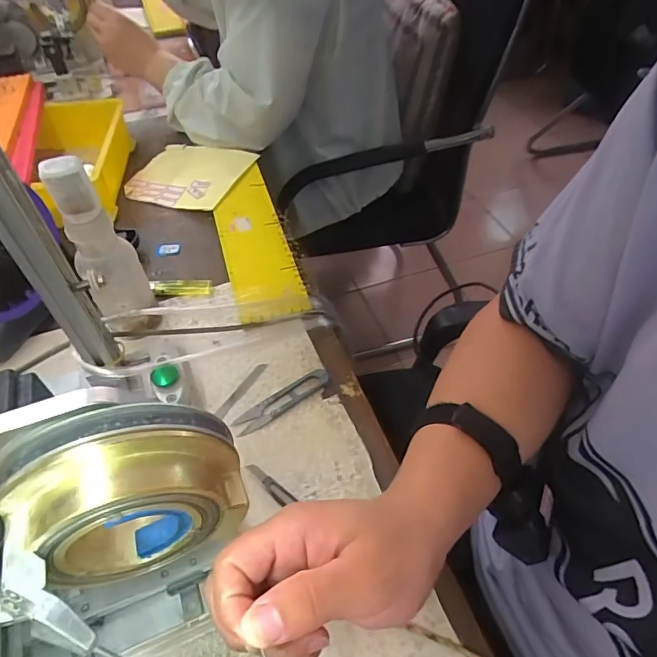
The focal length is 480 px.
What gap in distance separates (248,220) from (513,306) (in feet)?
1.229

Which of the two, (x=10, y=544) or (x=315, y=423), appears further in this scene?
(x=315, y=423)

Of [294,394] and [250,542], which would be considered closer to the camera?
[250,542]

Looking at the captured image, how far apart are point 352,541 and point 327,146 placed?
0.752 metres

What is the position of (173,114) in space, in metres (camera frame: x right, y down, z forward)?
(-0.242, -0.334, 0.744)

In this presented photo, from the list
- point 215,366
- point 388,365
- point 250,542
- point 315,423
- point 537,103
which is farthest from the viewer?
point 537,103

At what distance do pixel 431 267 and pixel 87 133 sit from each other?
104.7 centimetres

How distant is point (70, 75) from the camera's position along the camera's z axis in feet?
2.587

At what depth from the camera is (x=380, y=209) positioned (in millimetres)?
1004

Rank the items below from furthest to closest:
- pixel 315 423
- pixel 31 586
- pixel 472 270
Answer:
pixel 472 270 → pixel 315 423 → pixel 31 586

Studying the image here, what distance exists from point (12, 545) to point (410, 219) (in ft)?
3.078

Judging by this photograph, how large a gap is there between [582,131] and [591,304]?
195.9cm

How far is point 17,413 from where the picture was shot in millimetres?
217

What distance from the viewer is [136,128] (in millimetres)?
805

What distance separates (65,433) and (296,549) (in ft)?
0.408

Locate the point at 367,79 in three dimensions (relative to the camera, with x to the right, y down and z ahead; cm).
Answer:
(7.3, -46.4, 88.9)

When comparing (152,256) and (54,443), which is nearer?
(54,443)

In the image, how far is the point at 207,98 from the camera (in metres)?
0.704

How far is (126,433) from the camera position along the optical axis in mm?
217

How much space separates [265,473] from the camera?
41.4cm

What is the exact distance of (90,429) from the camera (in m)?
0.219

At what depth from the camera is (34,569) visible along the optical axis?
207mm

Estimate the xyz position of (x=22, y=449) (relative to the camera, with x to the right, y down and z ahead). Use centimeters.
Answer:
(-13.9, 5.5, 21.7)
